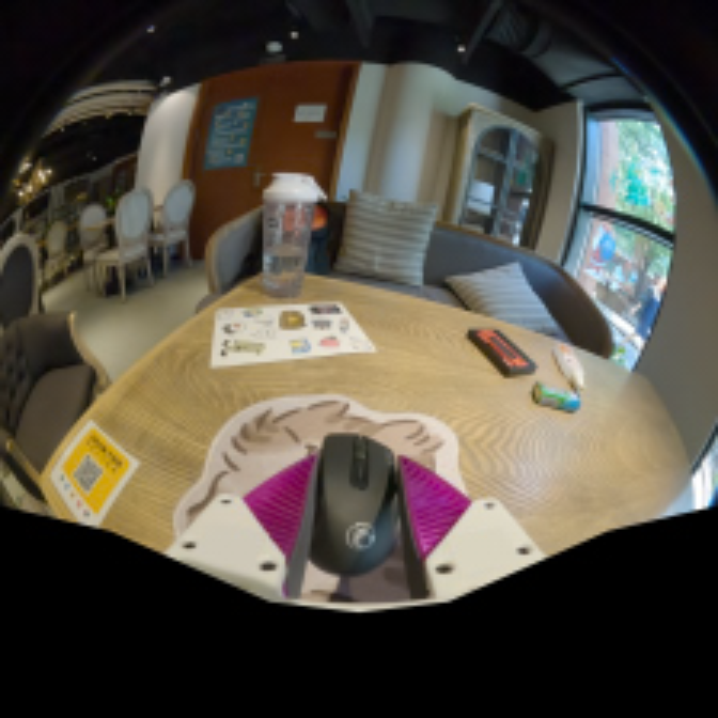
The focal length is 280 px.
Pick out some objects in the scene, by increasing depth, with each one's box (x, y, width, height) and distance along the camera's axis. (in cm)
brown and white mouse pad: [173, 394, 292, 209], 23.7 cm
green battery: [532, 381, 48, 32], 33.8 cm
clear plastic bottle: [263, 173, 64, 125], 37.6 cm
white sticker sheet: [212, 301, 163, 68], 37.8 cm
black and red box: [468, 330, 67, 45], 40.2 cm
gray sofa: [199, 202, 413, 157], 107.8 cm
striped pillow: [446, 263, 118, 77], 114.7 cm
striped pillow: [333, 189, 103, 96], 122.5 cm
glass door cabinet: [446, 106, 105, 141], 177.2 cm
white chair: [151, 180, 45, 96], 217.1 cm

